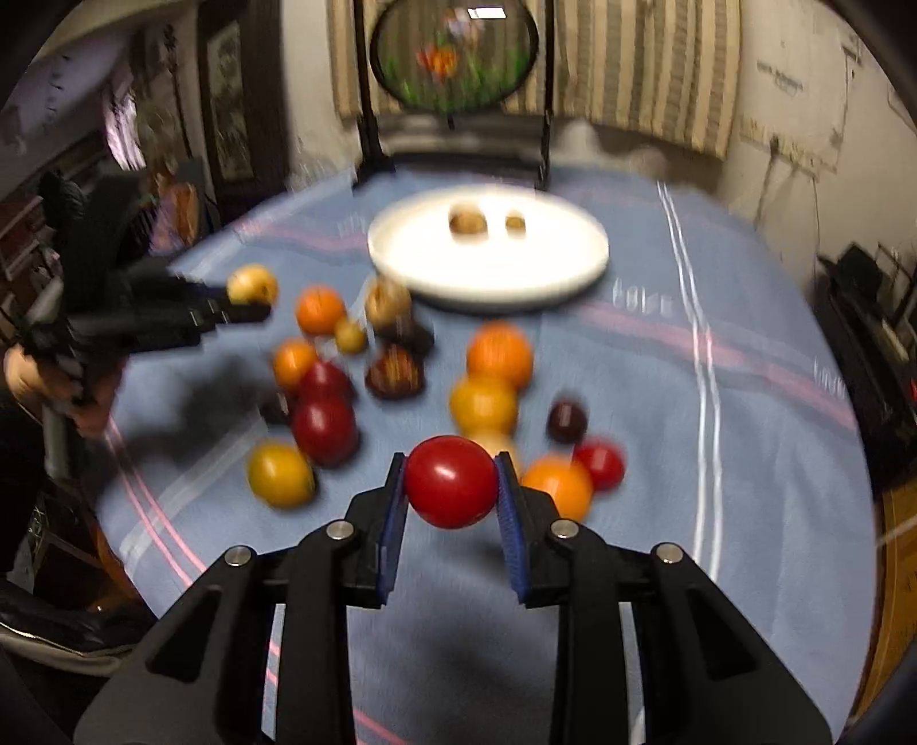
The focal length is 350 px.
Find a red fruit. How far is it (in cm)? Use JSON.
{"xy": [451, 480], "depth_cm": 10.1}
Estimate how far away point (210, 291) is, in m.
0.210
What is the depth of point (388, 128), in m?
1.174
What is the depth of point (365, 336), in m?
0.273
